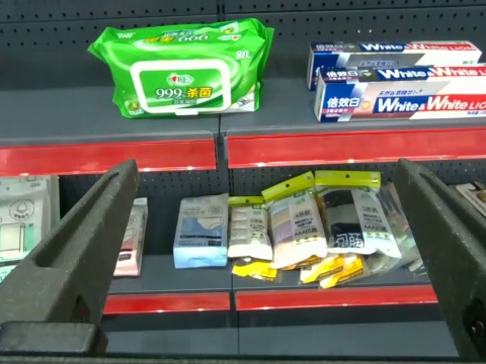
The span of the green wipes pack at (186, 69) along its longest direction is 18.4 centimetres.
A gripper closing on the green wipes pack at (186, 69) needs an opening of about 10.9 centimetres.
